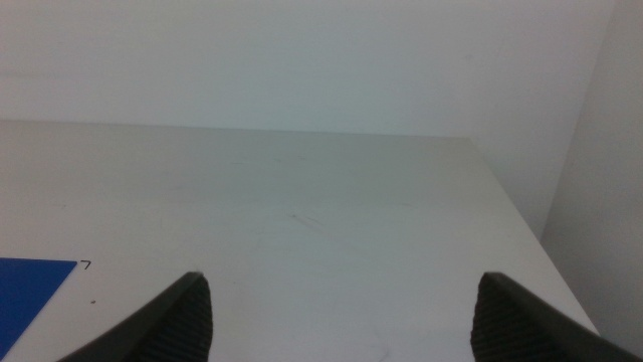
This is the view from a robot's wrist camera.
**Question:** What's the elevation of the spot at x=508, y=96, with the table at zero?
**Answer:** It's 6.3cm up.

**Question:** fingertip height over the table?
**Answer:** The drop is 16.5cm.

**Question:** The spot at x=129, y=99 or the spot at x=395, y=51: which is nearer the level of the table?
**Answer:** The spot at x=129, y=99 is lower.

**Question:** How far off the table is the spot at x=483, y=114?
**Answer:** It's 3.7cm up.

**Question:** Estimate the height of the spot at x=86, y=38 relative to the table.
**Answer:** It's 11.7cm up.

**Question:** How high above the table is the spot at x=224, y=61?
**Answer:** It's 9.6cm up.

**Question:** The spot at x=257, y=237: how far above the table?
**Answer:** It's 0.0cm up.

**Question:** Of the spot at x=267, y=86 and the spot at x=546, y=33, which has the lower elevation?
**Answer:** The spot at x=267, y=86 is lower.

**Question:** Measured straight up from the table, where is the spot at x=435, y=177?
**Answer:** It's 0.0cm up.

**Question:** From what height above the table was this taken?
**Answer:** It's 24.8cm up.

